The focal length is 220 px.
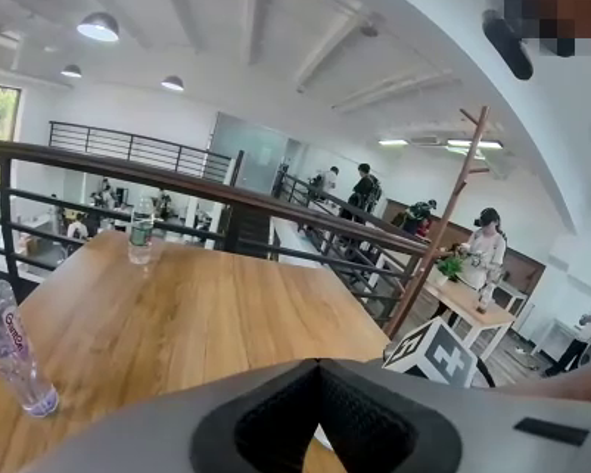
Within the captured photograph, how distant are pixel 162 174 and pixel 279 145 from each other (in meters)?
5.726

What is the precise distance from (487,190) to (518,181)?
648 mm

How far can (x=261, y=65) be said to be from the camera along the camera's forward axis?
4817mm

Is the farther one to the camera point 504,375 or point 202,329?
point 504,375

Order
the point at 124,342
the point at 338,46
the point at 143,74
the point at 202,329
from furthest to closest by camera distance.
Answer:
1. the point at 143,74
2. the point at 338,46
3. the point at 202,329
4. the point at 124,342

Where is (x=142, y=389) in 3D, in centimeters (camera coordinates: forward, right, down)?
(29.2, -26.6, 25.2)

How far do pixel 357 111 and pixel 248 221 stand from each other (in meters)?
3.938

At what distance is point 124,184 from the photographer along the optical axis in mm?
4962

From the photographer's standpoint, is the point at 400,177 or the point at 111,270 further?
the point at 400,177

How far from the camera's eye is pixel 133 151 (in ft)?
15.330

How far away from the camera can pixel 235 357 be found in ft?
1.405

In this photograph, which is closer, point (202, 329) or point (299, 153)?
point (202, 329)

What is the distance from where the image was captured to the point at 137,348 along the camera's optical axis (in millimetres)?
362

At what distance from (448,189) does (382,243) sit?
4.463 meters

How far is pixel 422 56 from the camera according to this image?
7.699 feet

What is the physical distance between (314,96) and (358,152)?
1.970 metres

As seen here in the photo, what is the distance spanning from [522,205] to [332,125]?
4.930 metres

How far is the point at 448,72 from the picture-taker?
2.326 meters

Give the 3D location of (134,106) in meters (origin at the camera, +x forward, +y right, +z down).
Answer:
(4.419, -3.885, -3.127)

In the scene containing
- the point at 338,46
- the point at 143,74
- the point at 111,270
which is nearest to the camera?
the point at 111,270

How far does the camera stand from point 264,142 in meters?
5.982

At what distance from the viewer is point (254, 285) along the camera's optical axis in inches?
28.27

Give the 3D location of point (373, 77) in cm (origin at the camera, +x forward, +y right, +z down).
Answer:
(363.9, 142.4, -308.9)
